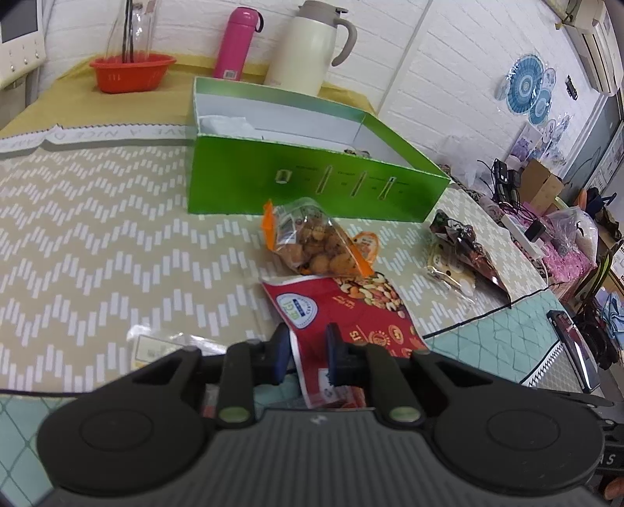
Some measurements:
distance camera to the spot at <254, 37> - 52.0 cm
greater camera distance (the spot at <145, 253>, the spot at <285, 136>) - the spot at <285, 136>
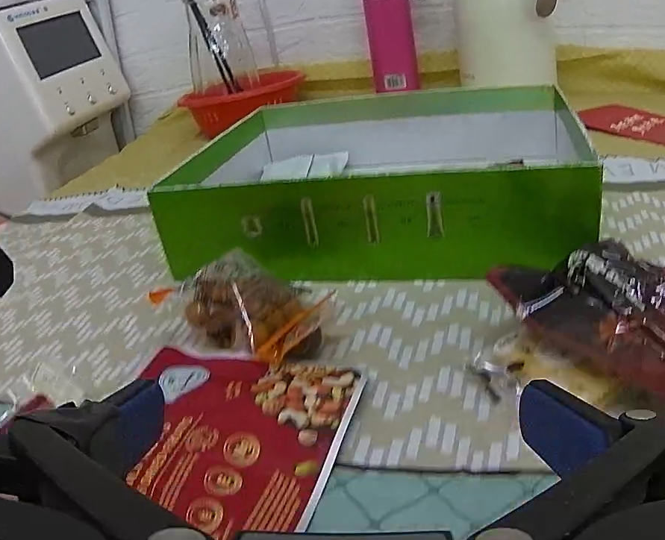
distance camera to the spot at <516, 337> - 24.5 cm
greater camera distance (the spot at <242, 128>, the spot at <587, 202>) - the spot at <242, 128>
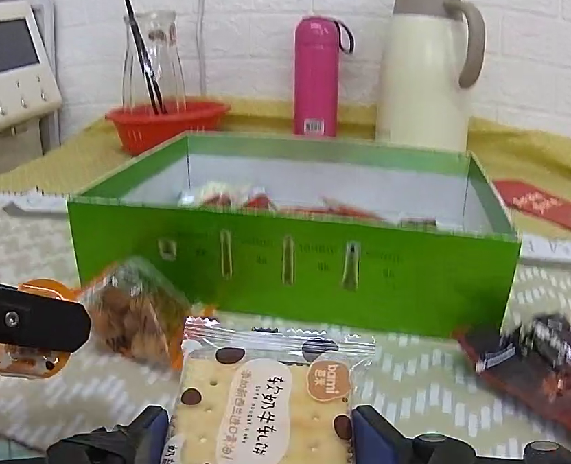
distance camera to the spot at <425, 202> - 46.9 cm
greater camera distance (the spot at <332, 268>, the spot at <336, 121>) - the spot at <336, 121>
